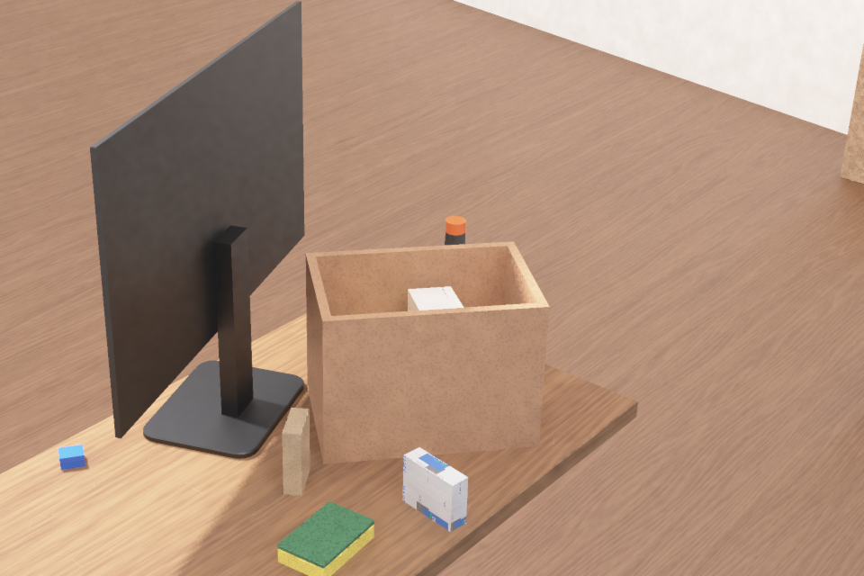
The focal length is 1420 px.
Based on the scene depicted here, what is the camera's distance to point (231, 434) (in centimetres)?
195.1

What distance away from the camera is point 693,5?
5449 millimetres

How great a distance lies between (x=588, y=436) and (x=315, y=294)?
17.25 inches

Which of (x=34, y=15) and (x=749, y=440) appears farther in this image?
(x=34, y=15)

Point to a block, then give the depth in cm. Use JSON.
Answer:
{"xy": [71, 456], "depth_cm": 187.9}

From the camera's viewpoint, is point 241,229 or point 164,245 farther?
point 241,229

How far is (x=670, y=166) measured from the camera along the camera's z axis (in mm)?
4781

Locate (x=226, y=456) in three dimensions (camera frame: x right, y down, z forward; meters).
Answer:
(-0.279, 0.229, 1.920)

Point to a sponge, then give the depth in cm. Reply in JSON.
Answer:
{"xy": [326, 541], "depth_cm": 171.8}

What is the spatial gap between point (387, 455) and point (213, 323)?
29.6cm

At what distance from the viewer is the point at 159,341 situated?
5.778 feet

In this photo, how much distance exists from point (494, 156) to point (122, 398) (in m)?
3.233

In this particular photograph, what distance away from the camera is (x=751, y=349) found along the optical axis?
3.681 m

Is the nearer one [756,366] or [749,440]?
[749,440]

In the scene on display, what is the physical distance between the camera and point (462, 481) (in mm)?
1763

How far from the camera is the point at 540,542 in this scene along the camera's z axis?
293.6 cm

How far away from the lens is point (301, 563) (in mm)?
1699

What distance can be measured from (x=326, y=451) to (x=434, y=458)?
17.6 centimetres

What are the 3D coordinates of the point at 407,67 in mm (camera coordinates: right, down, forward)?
(-98, -877, 5619)
